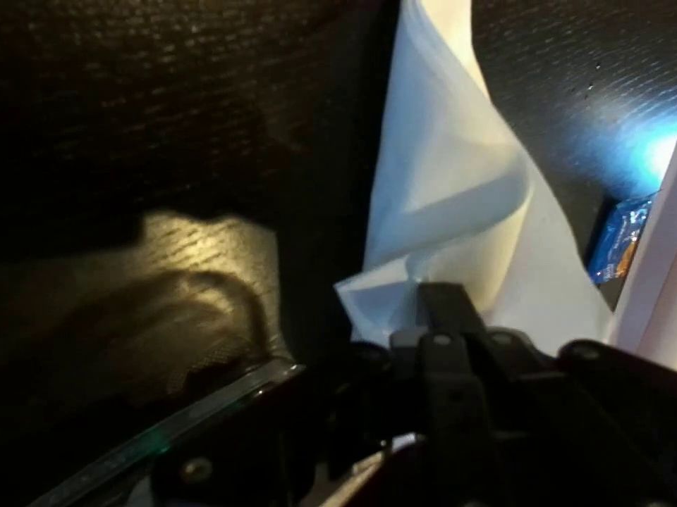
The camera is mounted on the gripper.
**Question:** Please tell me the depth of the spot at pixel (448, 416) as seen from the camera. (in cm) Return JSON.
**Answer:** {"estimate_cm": 9.1}

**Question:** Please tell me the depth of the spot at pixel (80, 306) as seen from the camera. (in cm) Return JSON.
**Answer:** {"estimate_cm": 13.7}

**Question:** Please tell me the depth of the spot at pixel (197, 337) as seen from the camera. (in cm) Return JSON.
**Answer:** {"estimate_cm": 16.7}

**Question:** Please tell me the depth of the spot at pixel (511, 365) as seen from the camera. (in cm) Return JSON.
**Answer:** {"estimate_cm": 11.5}

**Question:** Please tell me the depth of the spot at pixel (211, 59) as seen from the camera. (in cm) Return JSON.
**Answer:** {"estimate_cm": 13.2}

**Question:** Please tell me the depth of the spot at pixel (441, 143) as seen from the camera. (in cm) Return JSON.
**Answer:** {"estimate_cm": 17.2}

